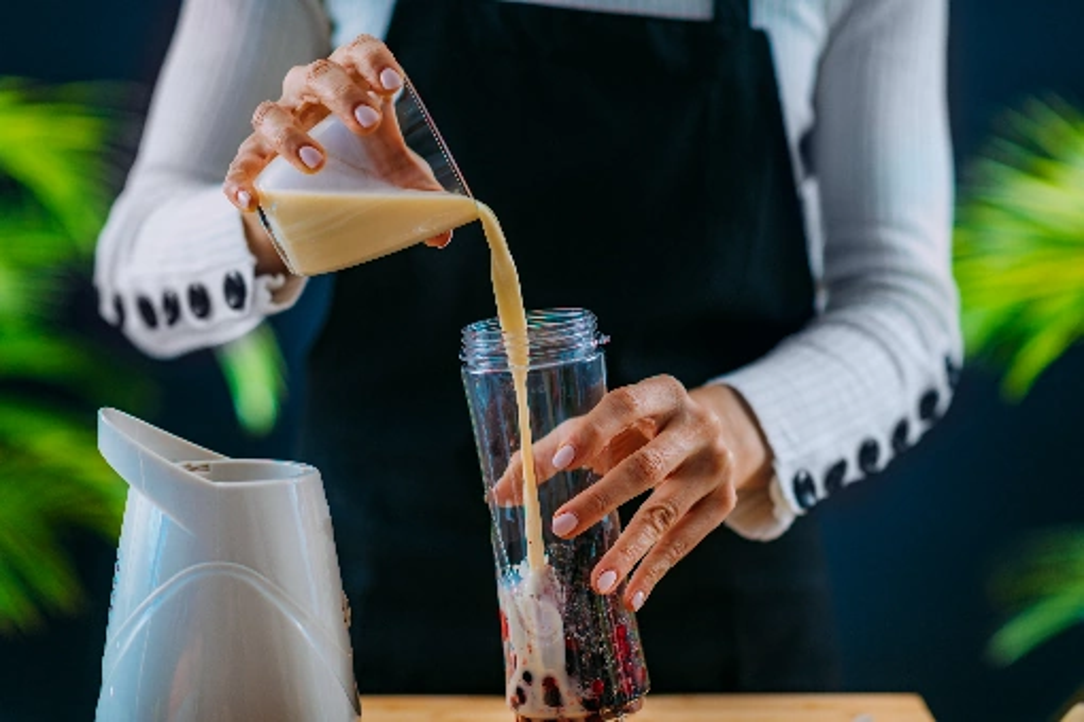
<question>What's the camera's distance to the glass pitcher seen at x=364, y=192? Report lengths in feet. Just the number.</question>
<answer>3.0</answer>
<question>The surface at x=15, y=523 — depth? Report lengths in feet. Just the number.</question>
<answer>4.4</answer>
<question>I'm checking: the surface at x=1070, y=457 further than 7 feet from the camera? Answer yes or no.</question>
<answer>No</answer>
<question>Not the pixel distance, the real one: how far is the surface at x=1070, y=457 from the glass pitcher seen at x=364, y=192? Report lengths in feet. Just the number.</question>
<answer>1.9</answer>
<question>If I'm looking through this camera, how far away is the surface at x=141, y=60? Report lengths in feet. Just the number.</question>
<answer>4.3</answer>
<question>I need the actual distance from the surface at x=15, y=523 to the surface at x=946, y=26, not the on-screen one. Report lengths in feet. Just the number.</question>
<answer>2.2</answer>
